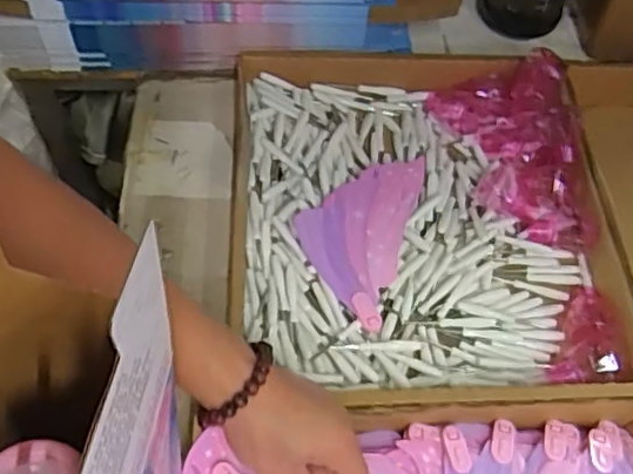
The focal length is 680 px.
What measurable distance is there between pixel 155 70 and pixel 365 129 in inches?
9.61

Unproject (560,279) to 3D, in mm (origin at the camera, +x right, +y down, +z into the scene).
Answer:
(234, 41, 640)

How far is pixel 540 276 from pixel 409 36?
1.054ft

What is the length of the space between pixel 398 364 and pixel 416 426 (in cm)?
5.5

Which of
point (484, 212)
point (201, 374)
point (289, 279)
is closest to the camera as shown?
point (201, 374)

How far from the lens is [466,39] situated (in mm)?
819

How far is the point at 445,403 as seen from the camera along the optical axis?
1.699 ft

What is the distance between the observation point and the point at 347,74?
72.7 centimetres

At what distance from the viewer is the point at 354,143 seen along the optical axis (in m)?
0.696

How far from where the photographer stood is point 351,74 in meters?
0.729

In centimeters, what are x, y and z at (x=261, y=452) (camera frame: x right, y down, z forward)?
(-3.4, 13.4, 42.4)

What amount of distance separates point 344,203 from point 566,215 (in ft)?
0.744

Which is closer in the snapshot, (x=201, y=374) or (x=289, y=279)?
(x=201, y=374)

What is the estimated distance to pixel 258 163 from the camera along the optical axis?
664mm

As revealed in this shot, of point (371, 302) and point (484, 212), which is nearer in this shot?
point (371, 302)

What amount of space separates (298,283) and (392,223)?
0.346 feet

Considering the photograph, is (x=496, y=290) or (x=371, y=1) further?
(x=371, y=1)

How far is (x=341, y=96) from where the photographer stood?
2.425 feet

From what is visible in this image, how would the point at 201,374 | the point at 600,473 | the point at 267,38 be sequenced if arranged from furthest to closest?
1. the point at 267,38
2. the point at 600,473
3. the point at 201,374

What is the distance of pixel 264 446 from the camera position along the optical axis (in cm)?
42.1

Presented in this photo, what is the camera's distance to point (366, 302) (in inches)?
22.82

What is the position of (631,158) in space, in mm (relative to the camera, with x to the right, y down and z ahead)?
(339, -84, 719)

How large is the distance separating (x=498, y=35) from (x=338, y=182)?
1.048ft
